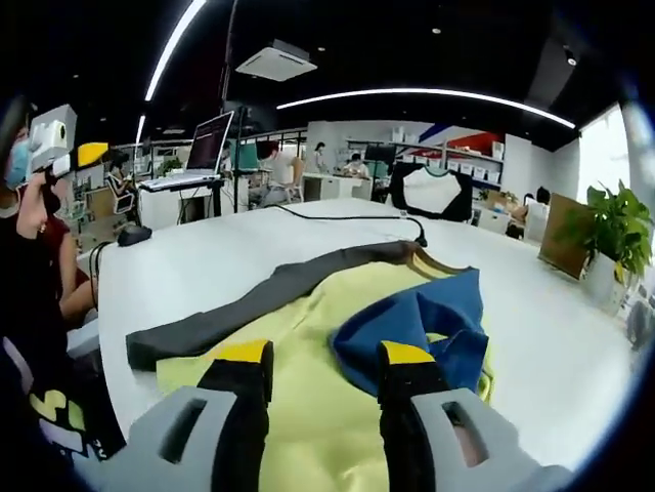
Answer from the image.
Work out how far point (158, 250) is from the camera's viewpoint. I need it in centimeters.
That's 34.3 cm.
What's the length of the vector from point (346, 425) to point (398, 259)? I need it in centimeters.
About 30.7 cm apart.
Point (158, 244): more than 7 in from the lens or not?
yep
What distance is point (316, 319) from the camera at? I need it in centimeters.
About 21.3 cm from the camera.
